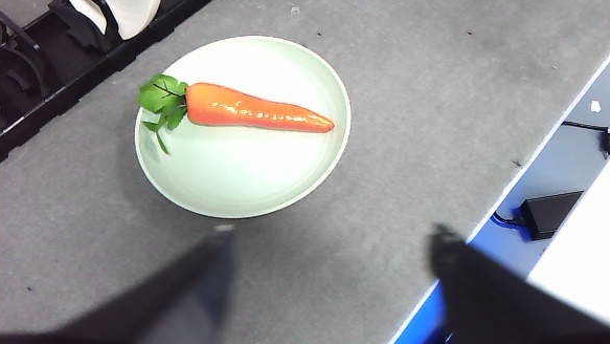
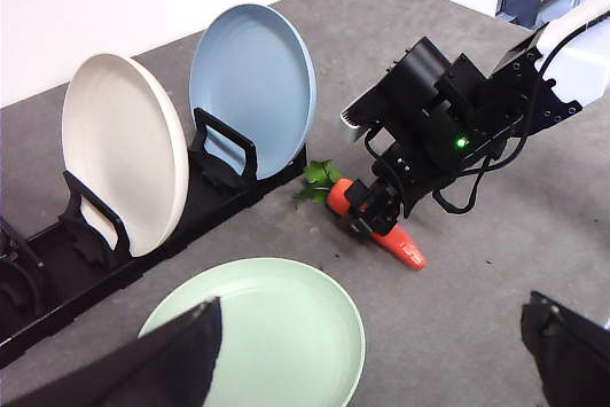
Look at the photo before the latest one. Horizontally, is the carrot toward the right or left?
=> Left.
